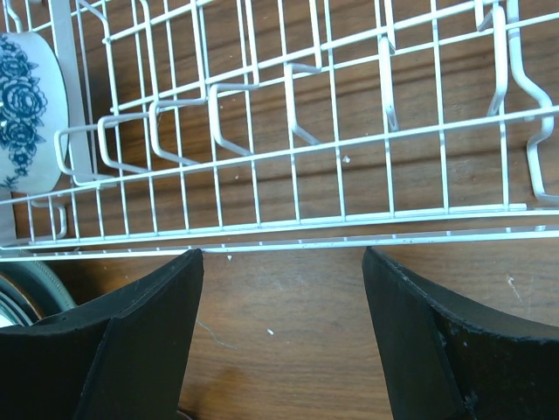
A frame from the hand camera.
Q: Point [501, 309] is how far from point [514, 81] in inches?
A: about 5.2 inches
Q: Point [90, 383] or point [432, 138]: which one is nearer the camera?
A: point [90, 383]
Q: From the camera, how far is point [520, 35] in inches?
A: about 7.4 inches
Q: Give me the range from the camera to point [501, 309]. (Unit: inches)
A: about 8.0 inches
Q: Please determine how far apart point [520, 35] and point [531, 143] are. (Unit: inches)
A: about 2.3 inches
